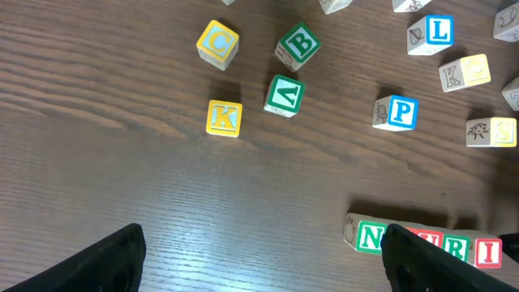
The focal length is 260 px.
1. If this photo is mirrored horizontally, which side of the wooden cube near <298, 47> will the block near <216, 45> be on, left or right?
Right.
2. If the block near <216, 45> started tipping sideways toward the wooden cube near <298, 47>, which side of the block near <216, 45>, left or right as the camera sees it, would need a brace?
Right.
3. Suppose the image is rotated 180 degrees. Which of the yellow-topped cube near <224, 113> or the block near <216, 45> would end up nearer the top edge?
The yellow-topped cube.
